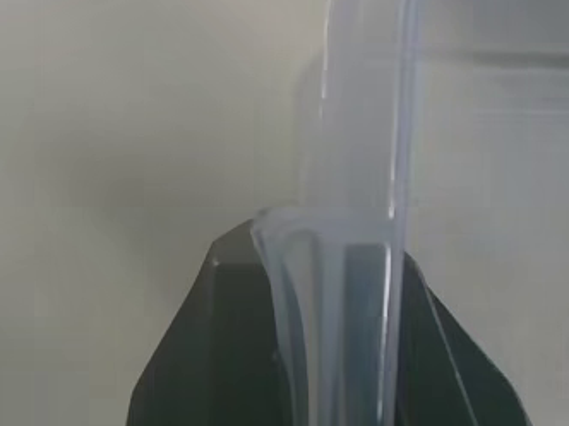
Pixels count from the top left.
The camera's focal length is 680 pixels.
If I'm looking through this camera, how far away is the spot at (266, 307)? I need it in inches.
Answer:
Along the camera's viewing axis, the spot at (266, 307) is 2.8 in out.
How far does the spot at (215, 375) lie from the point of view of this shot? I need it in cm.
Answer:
The spot at (215, 375) sits 6.5 cm from the camera.
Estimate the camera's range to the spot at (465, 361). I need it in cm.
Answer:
The distance between the lens and the spot at (465, 361) is 7.2 cm.
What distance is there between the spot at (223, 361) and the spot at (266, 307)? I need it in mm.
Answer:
The distance separating the spot at (223, 361) and the spot at (266, 307) is roughly 8 mm.
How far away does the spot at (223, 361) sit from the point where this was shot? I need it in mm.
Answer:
In camera coordinates, the spot at (223, 361) has a depth of 66 mm.
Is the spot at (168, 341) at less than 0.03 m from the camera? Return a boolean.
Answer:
False
